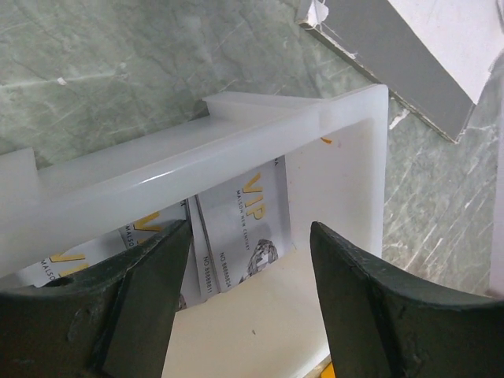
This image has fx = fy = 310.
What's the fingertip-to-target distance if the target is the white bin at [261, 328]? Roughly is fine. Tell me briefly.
It measures 0.06 m.
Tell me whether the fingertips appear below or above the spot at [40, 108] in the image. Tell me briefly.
The fingertips appear below the spot at [40, 108] in the image.
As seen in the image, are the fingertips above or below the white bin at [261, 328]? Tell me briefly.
The fingertips appear above the white bin at [261, 328] in the image.
